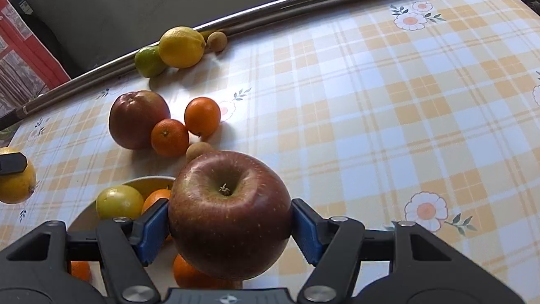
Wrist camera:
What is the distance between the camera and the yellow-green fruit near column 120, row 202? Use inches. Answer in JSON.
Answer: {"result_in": 9.3}
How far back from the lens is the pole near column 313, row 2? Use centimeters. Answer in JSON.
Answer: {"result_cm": 37.1}
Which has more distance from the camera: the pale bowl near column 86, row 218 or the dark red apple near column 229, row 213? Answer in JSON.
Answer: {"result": "pale bowl"}
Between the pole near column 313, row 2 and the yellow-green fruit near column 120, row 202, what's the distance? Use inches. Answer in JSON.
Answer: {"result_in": 13.0}
